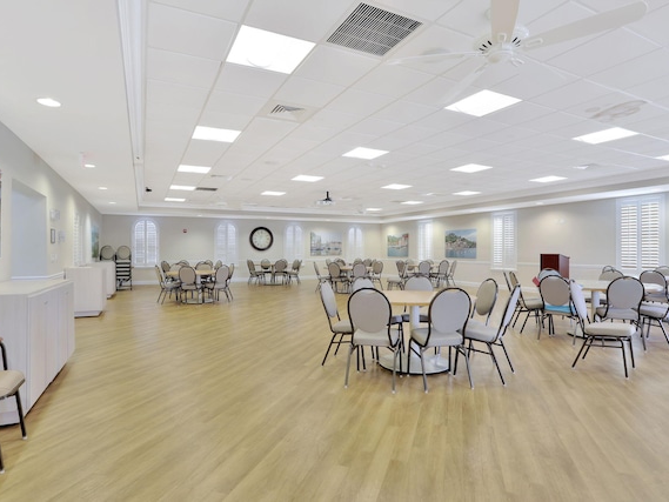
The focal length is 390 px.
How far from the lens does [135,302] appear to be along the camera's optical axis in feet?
31.6

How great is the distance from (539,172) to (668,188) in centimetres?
297

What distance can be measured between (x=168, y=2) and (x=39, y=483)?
10.1 feet

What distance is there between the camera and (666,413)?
127 inches

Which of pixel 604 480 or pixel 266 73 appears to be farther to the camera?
pixel 266 73

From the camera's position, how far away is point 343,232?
18380 millimetres

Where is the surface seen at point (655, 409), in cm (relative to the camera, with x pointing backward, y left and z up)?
(-329, -267, -132)

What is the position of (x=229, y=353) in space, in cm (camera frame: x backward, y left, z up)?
(-497, 136, -133)

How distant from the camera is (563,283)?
17.6 feet

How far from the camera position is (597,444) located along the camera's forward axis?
106 inches

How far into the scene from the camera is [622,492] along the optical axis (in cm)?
217

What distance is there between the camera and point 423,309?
5.80 m

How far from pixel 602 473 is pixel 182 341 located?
16.5 feet

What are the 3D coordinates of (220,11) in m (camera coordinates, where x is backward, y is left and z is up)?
(-2.64, 0.79, 1.65)

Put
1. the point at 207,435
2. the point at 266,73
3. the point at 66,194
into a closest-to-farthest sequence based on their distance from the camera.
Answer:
the point at 207,435 → the point at 266,73 → the point at 66,194

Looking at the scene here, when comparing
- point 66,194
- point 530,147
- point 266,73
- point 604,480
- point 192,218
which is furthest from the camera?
point 192,218

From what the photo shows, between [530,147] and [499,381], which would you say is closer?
[499,381]

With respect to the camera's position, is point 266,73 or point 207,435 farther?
point 266,73

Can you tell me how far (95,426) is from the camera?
2904 mm

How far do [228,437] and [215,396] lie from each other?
0.83m

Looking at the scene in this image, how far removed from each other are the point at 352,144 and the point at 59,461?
16.7ft

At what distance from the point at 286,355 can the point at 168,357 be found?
4.79 ft

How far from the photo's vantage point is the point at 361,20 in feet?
9.19
